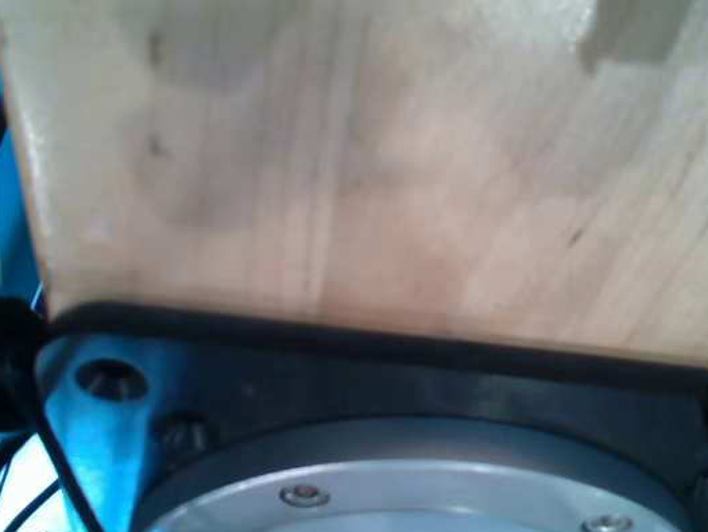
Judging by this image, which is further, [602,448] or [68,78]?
[602,448]

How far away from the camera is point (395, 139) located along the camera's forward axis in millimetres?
109

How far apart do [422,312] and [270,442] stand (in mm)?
34

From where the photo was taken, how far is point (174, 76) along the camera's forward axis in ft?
0.335

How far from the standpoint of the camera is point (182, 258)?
12.4 centimetres

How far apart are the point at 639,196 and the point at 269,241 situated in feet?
0.173

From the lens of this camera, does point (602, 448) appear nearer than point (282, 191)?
No

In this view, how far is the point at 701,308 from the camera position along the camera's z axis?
0.429 feet

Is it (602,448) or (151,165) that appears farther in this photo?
(602,448)

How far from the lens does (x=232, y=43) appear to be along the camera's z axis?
9.9cm

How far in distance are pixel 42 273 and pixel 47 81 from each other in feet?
0.117

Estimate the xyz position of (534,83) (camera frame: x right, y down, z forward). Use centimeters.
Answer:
(2.2, -2.2, 10.3)

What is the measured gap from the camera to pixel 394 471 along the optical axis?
134 mm

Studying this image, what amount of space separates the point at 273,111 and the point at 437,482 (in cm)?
6.9

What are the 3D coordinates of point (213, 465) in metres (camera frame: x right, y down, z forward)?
(-0.024, 0.034, 0.139)

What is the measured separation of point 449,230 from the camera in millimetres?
120

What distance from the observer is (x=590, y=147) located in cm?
10.9

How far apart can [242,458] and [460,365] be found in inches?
1.57

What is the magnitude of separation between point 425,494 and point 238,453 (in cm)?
3.3

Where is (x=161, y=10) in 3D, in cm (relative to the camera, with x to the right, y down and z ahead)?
(-2.2, -3.0, 9.6)

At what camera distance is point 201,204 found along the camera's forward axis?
11.7 centimetres
